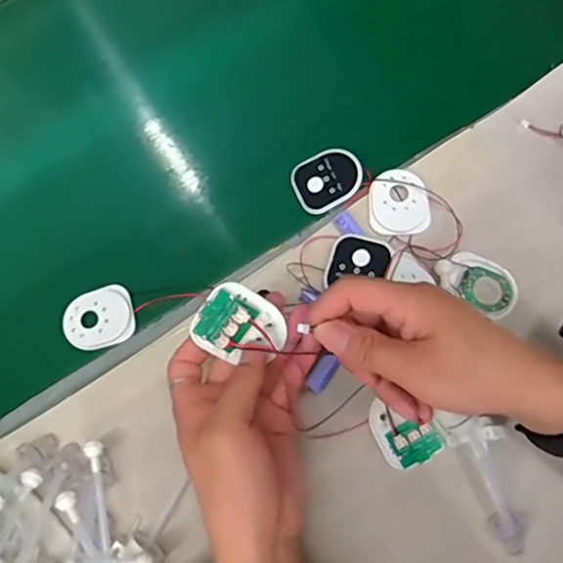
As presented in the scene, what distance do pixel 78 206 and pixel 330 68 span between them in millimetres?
510

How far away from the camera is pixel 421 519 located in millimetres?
396

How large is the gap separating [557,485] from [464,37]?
2.303 ft

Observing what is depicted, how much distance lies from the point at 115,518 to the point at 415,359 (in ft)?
0.83

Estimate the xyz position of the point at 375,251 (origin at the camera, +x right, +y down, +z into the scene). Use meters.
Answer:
(0.073, -0.023, 0.422)

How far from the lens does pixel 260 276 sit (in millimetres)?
447

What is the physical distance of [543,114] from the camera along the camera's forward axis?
474mm

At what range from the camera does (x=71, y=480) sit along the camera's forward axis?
1.295 feet

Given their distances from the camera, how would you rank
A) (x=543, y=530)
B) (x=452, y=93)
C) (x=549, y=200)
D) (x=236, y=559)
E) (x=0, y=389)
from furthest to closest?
(x=452, y=93) > (x=0, y=389) > (x=549, y=200) > (x=543, y=530) > (x=236, y=559)

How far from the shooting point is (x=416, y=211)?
45.0cm

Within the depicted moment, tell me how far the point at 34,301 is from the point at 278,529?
0.42 metres

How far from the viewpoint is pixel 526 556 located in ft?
1.25

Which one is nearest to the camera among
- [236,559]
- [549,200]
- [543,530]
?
[236,559]

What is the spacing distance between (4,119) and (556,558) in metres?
0.66

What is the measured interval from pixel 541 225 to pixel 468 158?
0.08 metres

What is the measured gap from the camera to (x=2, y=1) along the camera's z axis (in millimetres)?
578

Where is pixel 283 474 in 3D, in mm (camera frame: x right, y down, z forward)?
(1, 116, 329)

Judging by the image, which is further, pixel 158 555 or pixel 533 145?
pixel 533 145

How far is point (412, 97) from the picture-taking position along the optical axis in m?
0.93

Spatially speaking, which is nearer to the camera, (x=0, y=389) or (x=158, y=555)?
(x=158, y=555)

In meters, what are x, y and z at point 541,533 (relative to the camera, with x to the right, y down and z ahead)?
(0.181, 0.176, 0.382)

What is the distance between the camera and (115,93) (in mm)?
665

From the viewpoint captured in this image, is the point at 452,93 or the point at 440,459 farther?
the point at 452,93
